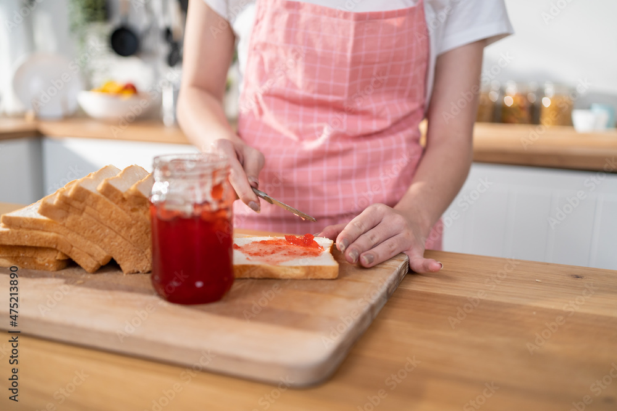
Relative to the butter knife @ column 282, row 205, how far back does the spot at pixel column 459, row 69 sit?
Answer: around 187 mm
In this picture, how far from the camera is the slice of bread @ column 97, row 234?
Answer: around 914 mm
Depth of the spot at pixel column 442, row 324 from the viewer?
Answer: around 850 mm
